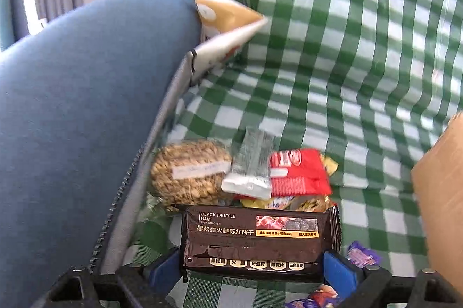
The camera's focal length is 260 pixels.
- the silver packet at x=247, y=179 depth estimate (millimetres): 210
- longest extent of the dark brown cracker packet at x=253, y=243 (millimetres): 88
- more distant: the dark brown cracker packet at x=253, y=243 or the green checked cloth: green checked cloth
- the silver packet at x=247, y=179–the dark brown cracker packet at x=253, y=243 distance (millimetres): 82
